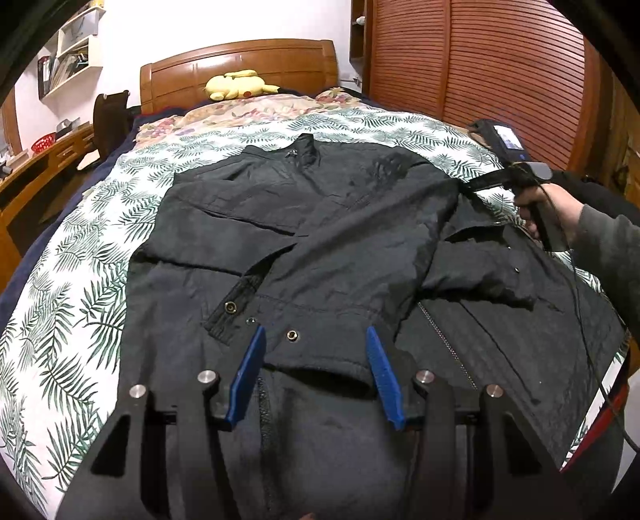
distance from camera to the black jacket at 320,239: 0.229 metres
sleeve cuff visible: Yep
nearer of the surface at 263,387 and the surface at 122,287: The surface at 263,387
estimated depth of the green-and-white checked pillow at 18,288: No green-and-white checked pillow in this image
